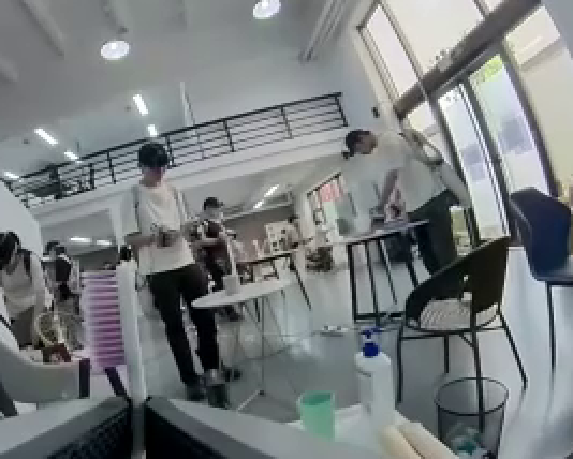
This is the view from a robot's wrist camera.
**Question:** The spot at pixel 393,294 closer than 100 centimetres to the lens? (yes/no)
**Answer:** No.

